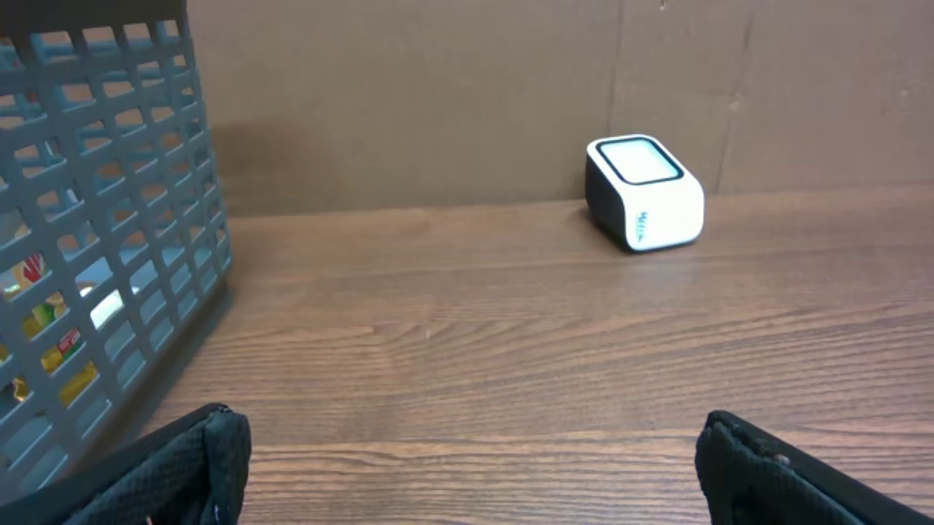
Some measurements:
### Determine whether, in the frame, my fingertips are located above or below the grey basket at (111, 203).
below

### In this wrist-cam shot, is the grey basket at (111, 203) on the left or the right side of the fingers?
left

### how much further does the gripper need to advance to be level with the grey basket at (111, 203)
approx. 7.3in

